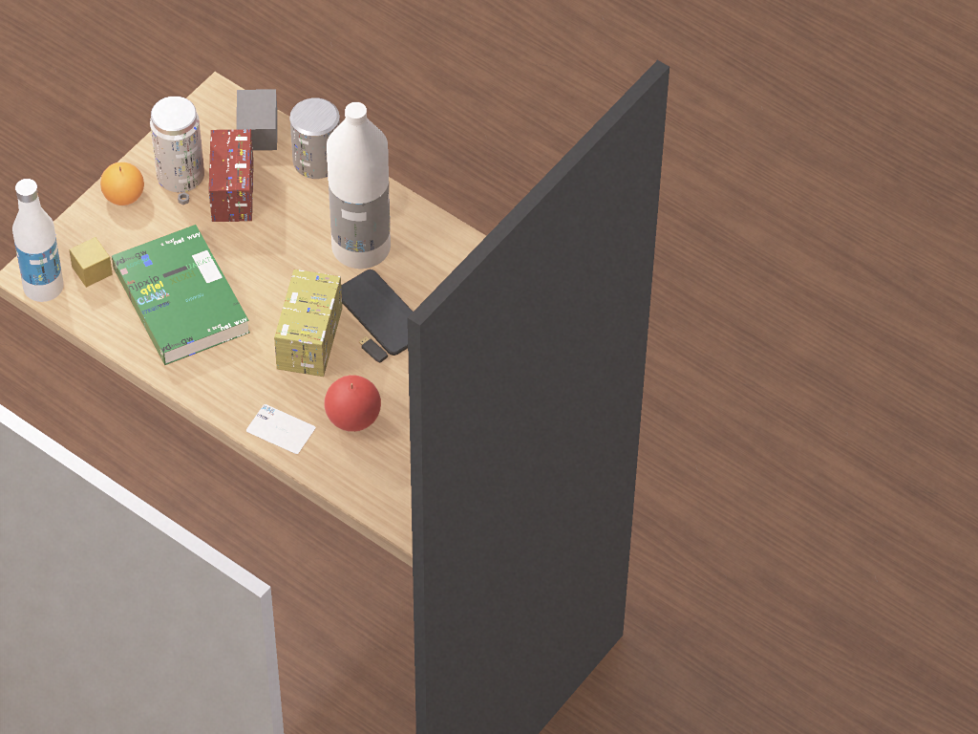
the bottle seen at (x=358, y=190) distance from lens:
4.58 m
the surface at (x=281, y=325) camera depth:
4.57 m
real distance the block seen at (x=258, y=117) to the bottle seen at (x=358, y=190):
0.33 m
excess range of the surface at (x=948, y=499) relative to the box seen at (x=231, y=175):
0.82 m
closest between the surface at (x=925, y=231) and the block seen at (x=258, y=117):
The block seen at (x=258, y=117)
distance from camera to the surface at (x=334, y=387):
4.52 m
